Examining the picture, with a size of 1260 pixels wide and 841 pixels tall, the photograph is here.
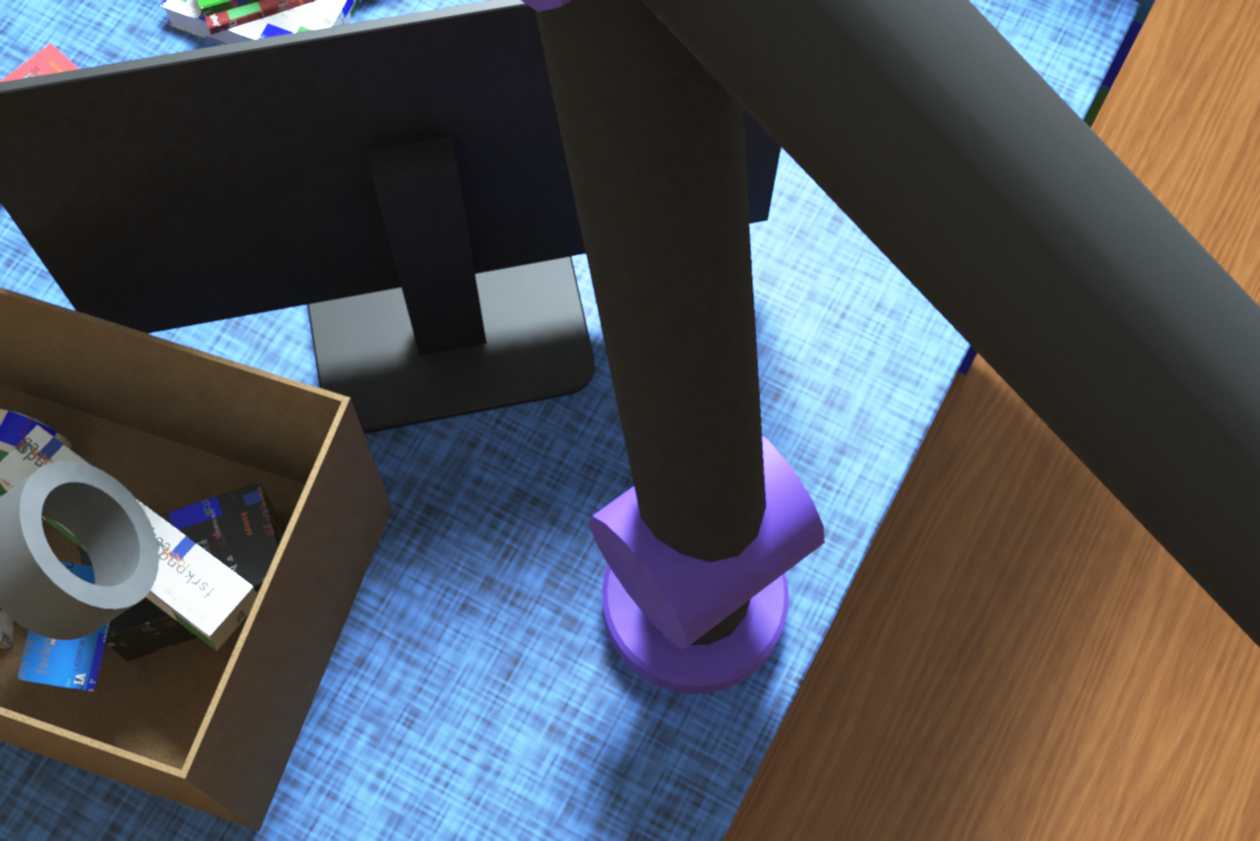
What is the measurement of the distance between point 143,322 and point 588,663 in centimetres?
41.9

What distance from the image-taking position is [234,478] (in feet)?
4.14

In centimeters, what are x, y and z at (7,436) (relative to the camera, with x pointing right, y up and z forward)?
(-46.4, -1.2, 120.3)

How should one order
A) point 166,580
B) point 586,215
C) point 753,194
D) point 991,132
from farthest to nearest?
point 753,194, point 166,580, point 586,215, point 991,132

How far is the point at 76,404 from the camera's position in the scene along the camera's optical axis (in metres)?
1.27

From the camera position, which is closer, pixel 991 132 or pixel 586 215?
pixel 991 132

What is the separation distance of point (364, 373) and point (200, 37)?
0.37m

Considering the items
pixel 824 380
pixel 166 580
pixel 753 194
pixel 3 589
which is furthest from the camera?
pixel 824 380

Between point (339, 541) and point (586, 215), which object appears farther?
point (339, 541)

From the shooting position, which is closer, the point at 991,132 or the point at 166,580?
the point at 991,132

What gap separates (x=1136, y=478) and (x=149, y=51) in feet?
3.61

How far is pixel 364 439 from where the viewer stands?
1120mm

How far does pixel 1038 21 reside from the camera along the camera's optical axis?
1.44m

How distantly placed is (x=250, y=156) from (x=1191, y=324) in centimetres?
67.3

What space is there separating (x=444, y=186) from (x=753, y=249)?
36.0cm

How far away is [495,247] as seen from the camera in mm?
1214

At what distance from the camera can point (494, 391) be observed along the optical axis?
128.5 centimetres

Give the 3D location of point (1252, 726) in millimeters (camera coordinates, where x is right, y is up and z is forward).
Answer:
(780, -383, 2020)

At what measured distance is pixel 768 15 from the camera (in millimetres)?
537

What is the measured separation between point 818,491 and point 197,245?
1.654 feet

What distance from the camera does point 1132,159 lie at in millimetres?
2329

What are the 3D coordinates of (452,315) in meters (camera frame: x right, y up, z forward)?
(-0.137, 0.081, 1.243)

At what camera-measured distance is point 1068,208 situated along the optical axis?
53.4cm
